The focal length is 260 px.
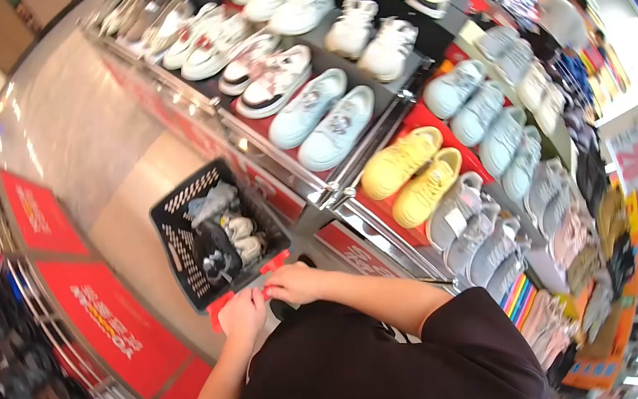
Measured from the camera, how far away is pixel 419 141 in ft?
1.869

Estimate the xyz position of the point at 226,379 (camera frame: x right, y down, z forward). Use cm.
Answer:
(-16.3, 32.8, 36.4)

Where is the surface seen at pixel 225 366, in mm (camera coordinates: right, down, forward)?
(-169, 311, 387)

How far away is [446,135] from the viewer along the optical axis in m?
0.608

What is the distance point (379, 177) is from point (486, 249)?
1.226 feet

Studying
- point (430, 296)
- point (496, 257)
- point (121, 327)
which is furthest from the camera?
point (121, 327)

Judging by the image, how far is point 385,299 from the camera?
400 millimetres

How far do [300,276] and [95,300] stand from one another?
0.948 meters

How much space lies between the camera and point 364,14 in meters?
0.523

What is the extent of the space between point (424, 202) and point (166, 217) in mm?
932

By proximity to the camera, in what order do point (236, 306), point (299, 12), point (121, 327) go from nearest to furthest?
point (236, 306) → point (299, 12) → point (121, 327)

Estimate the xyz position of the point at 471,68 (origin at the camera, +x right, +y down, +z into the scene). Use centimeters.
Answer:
(42.3, -36.1, 54.9)

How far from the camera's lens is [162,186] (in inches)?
53.17

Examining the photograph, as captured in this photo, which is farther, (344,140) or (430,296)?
(344,140)

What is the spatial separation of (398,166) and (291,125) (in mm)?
263

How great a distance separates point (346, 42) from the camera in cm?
54.2

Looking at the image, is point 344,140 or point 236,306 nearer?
point 236,306

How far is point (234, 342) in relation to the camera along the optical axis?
1.381 ft

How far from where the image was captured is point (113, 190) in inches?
51.16

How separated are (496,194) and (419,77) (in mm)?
538

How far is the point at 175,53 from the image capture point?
1.902 ft

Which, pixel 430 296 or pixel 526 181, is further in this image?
pixel 526 181

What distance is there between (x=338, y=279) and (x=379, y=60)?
1.606 feet
